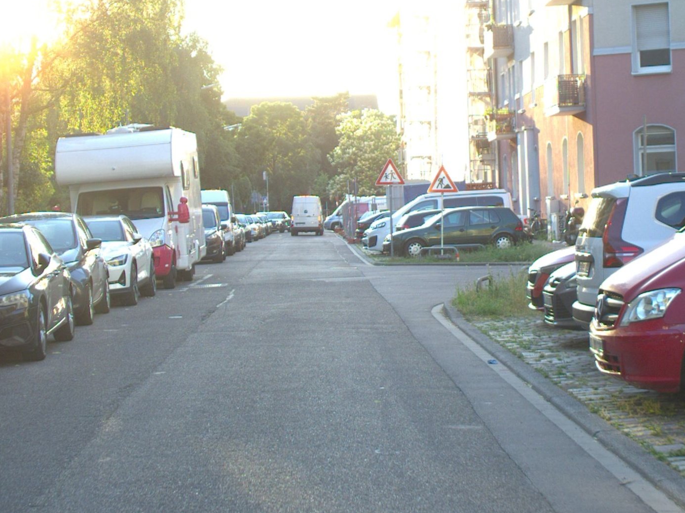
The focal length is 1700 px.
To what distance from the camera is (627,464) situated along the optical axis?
32.5ft

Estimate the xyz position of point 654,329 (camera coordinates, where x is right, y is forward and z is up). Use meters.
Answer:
(2.09, 11.41, -0.49)

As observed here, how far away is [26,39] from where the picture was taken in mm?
41599

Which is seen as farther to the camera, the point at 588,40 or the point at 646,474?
the point at 588,40

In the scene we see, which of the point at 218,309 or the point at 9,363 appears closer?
the point at 9,363

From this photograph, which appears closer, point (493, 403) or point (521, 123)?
point (493, 403)

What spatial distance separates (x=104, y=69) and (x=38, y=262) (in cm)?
2851

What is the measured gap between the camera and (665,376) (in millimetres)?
11389

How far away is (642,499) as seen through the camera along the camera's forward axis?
28.4 ft

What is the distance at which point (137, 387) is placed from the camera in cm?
1384

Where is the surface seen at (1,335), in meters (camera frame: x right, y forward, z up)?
(-3.01, 15.00, -0.69)

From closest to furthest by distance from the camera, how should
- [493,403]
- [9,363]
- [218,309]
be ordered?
[493,403] < [9,363] < [218,309]

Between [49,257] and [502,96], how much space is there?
2328 inches

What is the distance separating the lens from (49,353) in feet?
56.4

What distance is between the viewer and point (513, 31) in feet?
229

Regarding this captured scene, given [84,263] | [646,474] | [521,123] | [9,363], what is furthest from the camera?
[521,123]

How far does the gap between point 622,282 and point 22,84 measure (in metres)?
37.3

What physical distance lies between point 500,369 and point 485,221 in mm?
32825

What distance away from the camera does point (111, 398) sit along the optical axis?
13109 mm

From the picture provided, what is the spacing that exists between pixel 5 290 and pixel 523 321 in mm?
6510

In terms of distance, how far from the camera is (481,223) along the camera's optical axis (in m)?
48.0

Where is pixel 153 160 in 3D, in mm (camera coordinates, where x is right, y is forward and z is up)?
(-3633, 32656, 1848)

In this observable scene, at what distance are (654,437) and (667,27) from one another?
40.6 metres
